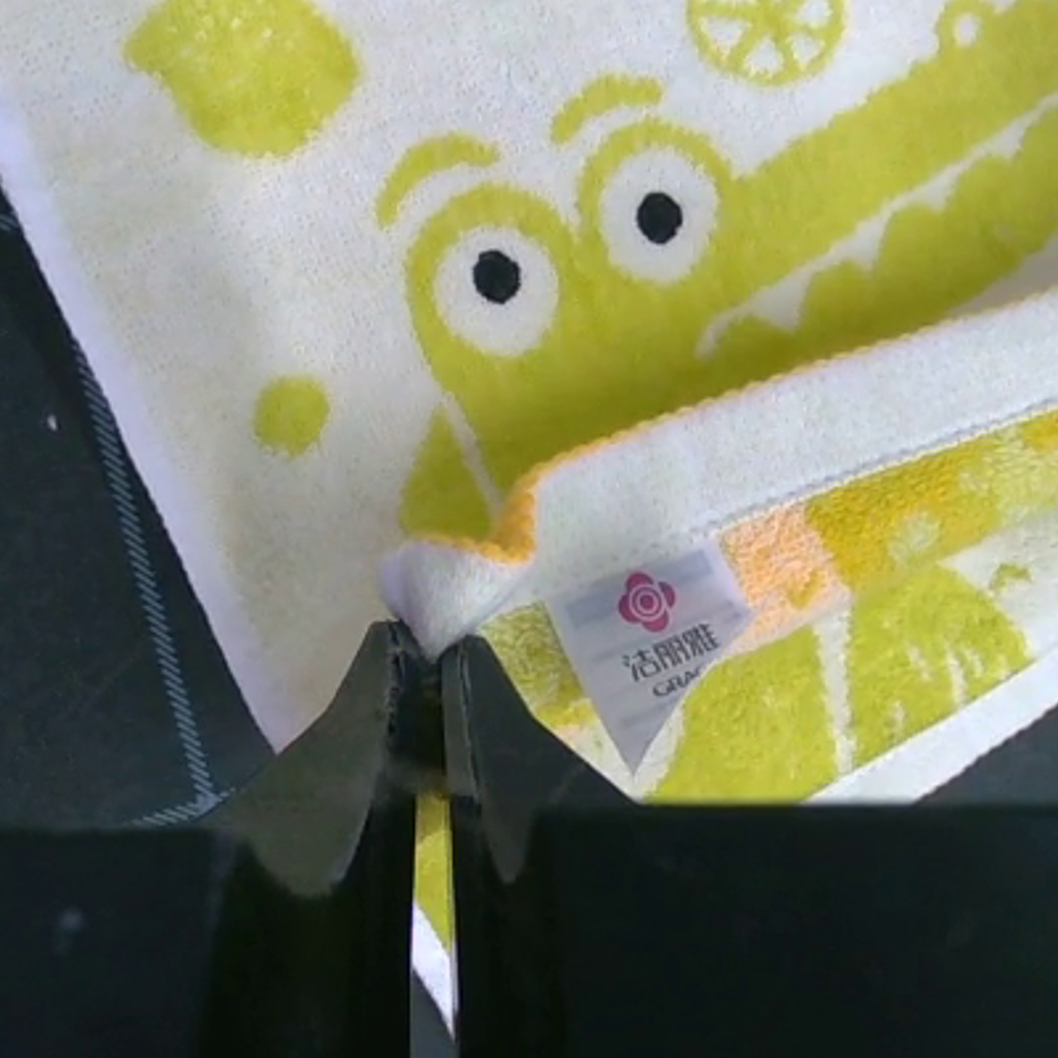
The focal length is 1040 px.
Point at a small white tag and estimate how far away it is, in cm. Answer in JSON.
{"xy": [644, 633], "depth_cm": 15.8}
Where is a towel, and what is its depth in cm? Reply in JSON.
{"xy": [736, 305], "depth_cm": 19.7}
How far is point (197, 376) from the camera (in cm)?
17.2
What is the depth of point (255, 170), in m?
0.171
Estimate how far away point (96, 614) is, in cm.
17.9
